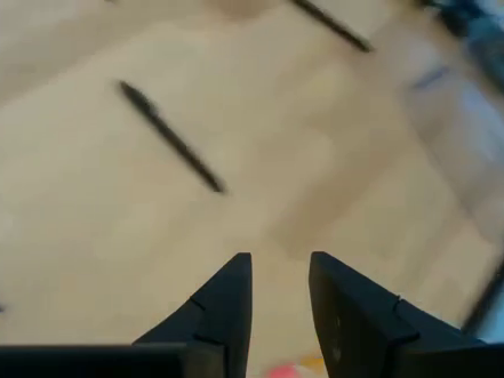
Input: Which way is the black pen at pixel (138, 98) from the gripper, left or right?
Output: left
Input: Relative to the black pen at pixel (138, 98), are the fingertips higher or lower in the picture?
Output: lower
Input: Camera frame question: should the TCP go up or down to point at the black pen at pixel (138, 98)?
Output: up
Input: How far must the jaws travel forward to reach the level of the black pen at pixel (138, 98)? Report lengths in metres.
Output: 0.28 m
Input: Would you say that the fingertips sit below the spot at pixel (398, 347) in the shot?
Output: no
